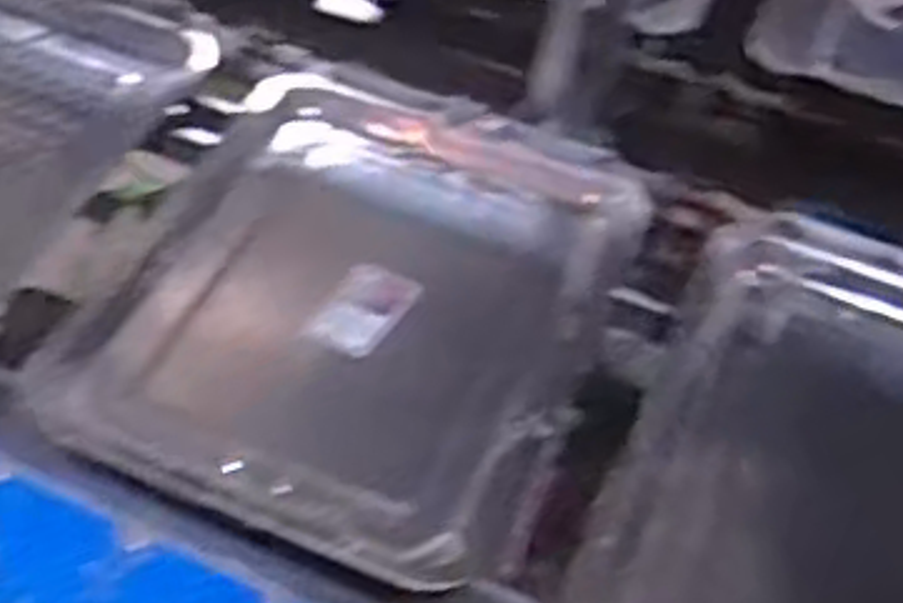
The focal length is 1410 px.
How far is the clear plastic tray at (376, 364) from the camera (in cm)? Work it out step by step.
Edges: (27, 363), (515, 558)
Physical size: about 31.6 cm
Apparent size = sqrt((515 - 27)^2 + (558 - 363)^2) = 526 px
Depth = focal length * physical size / apparent size = 1410 * 31.6 / 526 = 84.7 cm
